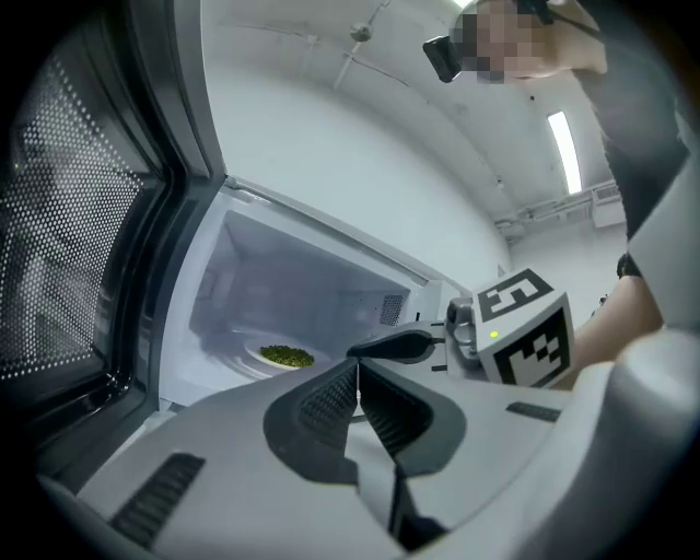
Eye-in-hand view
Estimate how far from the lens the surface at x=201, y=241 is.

approx. 121 millimetres

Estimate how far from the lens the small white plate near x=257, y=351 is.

approx. 221 millimetres

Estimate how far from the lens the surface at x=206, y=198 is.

approx. 107 millimetres

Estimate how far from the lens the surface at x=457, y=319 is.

approx. 129 millimetres

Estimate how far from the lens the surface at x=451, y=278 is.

approx. 1466 millimetres

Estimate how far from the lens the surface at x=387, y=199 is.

approx. 1224 millimetres

